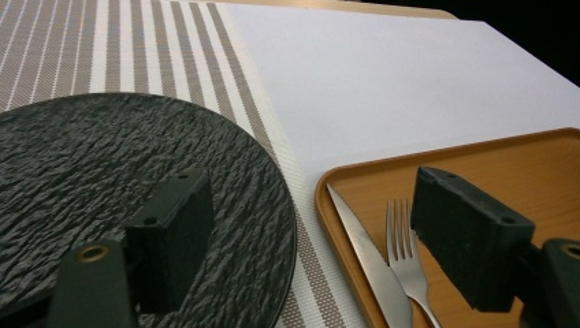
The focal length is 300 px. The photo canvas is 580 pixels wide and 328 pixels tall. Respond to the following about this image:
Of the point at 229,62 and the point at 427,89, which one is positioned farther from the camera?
the point at 427,89

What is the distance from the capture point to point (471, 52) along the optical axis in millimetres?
480

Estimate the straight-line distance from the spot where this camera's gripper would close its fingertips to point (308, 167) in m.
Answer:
0.13

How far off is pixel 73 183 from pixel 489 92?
1.552 ft

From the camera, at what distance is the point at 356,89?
336 mm

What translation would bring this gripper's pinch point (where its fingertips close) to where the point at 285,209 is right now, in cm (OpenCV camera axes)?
(-1.3, 2.1, 7.2)

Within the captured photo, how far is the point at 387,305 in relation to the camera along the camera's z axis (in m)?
0.18

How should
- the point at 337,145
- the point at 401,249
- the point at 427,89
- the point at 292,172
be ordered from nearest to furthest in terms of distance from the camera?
the point at 401,249 → the point at 292,172 → the point at 337,145 → the point at 427,89

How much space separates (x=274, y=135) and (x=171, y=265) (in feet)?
0.65

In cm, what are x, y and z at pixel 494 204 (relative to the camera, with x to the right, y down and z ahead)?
(5.1, 1.0, 7.4)

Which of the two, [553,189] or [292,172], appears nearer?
[292,172]

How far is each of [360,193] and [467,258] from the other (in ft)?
0.53

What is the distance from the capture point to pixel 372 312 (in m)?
0.18

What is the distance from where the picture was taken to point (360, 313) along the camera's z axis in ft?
0.57

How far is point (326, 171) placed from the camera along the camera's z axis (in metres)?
0.25

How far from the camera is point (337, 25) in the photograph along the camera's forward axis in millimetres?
436

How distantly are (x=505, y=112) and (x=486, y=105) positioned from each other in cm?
2.6

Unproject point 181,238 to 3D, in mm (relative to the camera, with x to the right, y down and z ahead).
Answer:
(-27, 19, 74)

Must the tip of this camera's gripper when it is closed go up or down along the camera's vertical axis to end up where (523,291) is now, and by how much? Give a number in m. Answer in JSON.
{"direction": "down", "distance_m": 0.021}

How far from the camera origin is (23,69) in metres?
0.25

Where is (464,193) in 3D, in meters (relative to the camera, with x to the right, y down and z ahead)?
(0.046, 0.008, 0.078)

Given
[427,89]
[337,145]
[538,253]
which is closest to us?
[538,253]

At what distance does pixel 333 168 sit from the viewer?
0.23 meters

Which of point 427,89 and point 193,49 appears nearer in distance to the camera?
point 193,49

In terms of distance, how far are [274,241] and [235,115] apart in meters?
0.13

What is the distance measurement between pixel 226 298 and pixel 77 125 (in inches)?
6.14

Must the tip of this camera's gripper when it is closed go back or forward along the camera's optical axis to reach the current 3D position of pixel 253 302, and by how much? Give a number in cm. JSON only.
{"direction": "forward", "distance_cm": 3.6}
